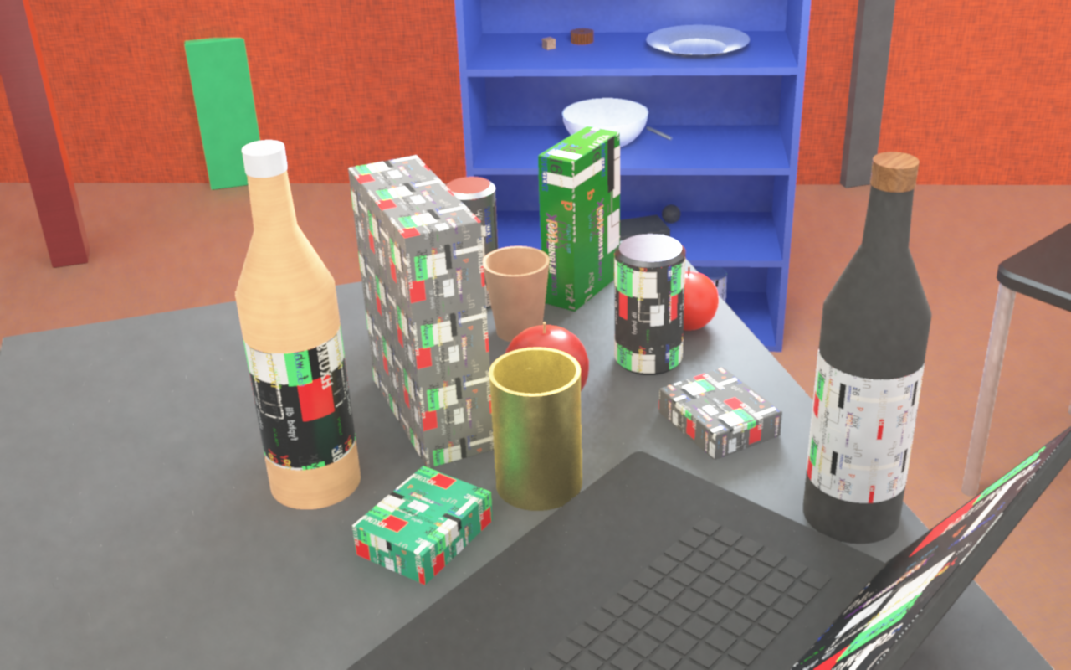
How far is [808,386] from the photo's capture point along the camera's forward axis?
8.196 ft

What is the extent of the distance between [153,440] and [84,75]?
2.704m

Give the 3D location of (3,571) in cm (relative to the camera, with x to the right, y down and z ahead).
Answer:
(-41.4, 18.4, 91.9)

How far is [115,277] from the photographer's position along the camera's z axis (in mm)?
3053

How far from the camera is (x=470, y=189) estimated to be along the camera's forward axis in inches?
47.25

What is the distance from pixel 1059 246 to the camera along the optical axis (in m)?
2.007

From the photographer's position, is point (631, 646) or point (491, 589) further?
point (491, 589)

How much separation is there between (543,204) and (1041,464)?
0.627m

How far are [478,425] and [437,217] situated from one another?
191 millimetres

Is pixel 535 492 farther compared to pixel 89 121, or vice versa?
pixel 89 121

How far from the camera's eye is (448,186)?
47.63 inches

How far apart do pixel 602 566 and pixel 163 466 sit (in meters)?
0.408

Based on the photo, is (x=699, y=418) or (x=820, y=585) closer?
(x=820, y=585)

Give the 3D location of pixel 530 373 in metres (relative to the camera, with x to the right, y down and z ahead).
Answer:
(-0.004, 0.032, 0.977)

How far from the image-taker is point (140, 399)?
112.9 cm

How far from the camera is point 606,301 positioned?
49.79 inches

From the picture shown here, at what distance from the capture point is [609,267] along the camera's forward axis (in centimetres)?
128.9
